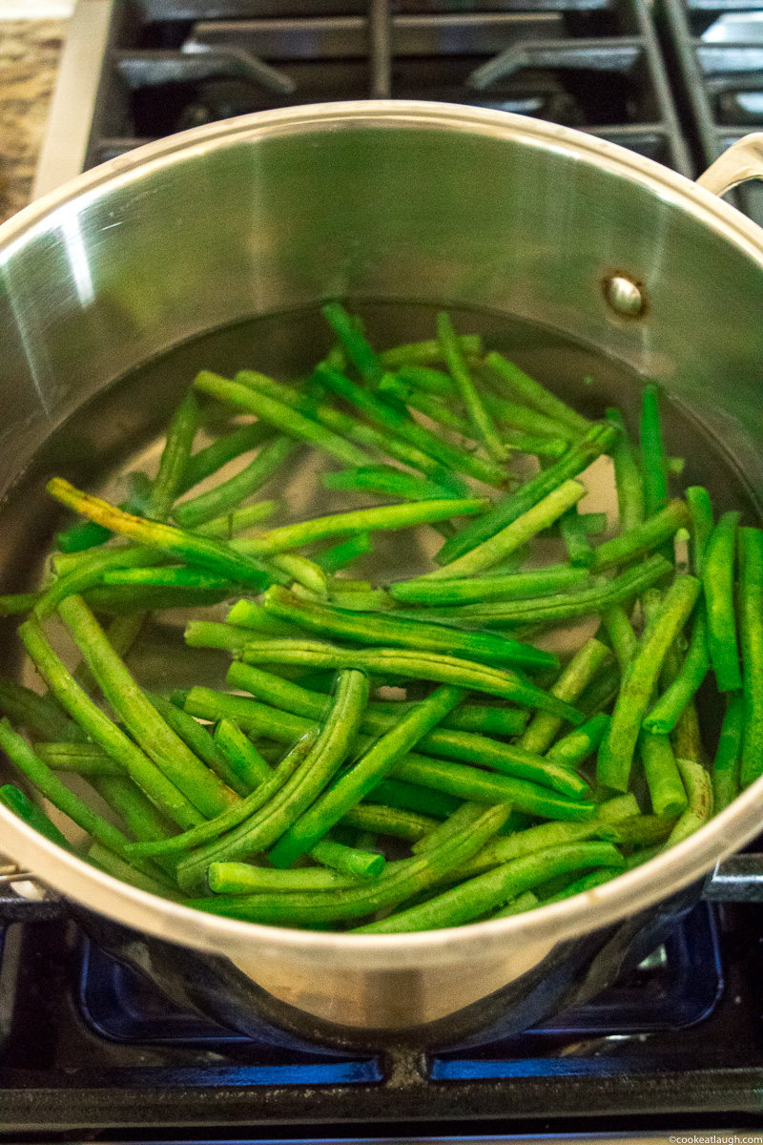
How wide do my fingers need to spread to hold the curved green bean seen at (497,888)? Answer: 0.9 cm
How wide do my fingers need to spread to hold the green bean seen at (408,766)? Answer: 0.8 cm
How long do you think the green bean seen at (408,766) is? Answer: 12.5 cm
